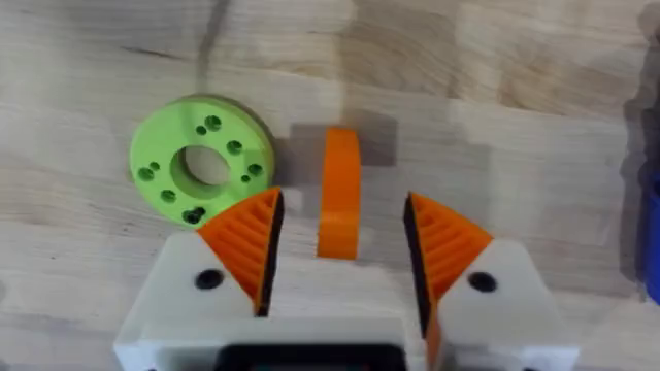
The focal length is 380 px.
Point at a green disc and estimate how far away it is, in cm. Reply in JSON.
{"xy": [200, 122], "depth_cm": 22.4}
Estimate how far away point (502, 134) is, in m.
0.249
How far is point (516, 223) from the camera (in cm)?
27.7
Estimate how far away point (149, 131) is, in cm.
22.7
